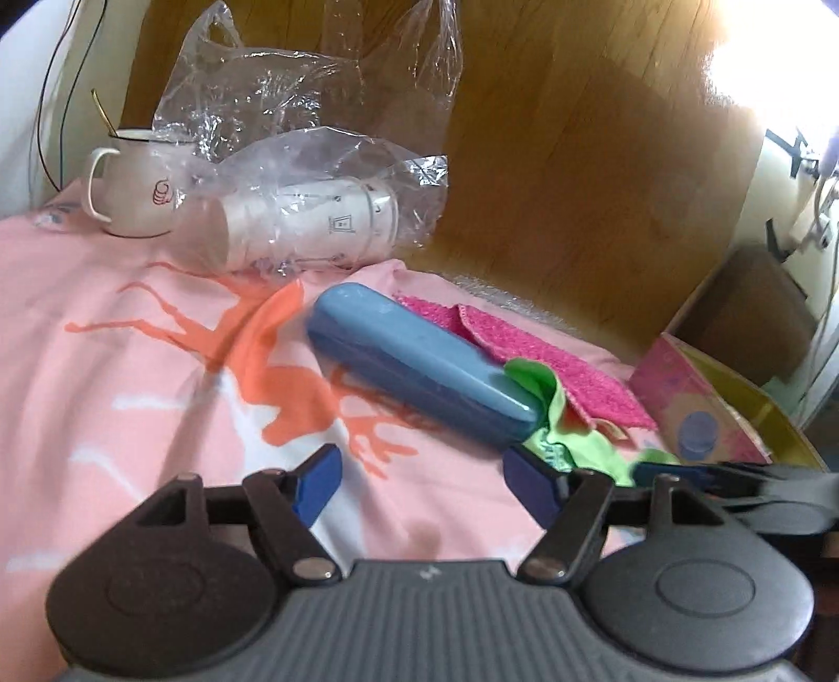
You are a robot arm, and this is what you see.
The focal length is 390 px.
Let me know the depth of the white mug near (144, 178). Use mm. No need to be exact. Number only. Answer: 221
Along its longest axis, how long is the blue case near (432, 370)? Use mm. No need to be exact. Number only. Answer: 144
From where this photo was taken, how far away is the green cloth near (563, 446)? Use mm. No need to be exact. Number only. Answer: 214
